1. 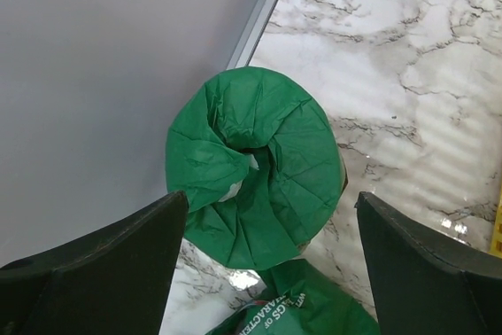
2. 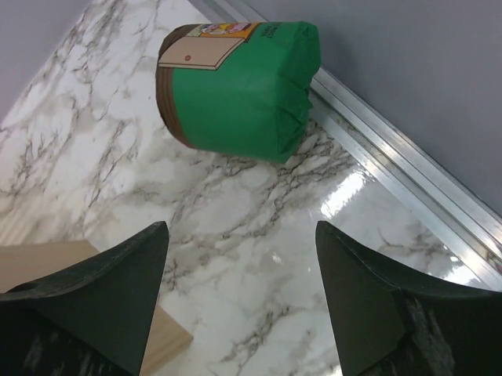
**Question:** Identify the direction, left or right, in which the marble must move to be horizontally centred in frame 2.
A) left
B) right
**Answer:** B

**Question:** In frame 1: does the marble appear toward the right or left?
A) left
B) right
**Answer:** B

